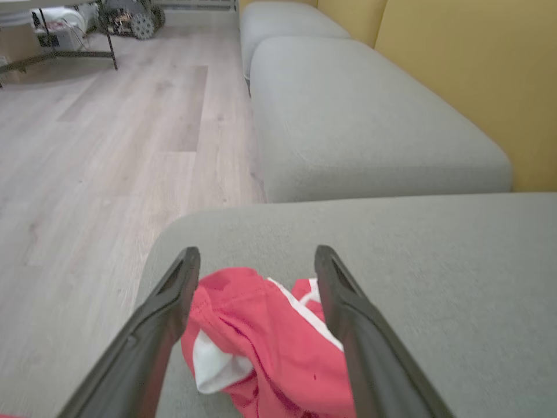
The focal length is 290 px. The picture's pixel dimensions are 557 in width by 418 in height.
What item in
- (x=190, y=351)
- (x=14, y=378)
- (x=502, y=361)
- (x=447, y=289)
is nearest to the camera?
(x=190, y=351)

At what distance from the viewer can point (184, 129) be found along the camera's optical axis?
142.8 centimetres

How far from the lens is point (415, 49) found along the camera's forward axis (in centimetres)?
117.3

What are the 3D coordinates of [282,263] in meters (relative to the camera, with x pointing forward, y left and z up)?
(0.421, -0.006, -0.079)

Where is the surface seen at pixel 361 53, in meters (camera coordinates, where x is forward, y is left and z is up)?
(1.312, -0.364, 0.687)

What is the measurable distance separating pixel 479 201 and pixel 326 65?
80.2 cm

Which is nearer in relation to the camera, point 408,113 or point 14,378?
point 14,378

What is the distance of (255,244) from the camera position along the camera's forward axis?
0.450 meters

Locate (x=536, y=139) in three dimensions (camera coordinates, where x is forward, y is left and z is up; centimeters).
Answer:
(71.3, -60.1, 16.2)

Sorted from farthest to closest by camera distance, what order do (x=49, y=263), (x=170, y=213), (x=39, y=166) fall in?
1. (x=39, y=166)
2. (x=170, y=213)
3. (x=49, y=263)

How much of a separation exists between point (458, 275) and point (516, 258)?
12.2cm

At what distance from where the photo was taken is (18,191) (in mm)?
996

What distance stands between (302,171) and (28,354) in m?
0.754

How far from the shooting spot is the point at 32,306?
689mm

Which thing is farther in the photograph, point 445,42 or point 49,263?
point 445,42

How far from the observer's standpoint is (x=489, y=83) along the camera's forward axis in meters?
0.841

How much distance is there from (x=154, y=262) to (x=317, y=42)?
136.7cm

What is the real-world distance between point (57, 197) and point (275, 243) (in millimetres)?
971

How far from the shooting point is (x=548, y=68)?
2.254 ft

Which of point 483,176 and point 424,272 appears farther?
point 483,176

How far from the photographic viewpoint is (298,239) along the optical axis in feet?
1.525

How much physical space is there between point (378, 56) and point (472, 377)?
4.350 feet

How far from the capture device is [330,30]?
1667 millimetres
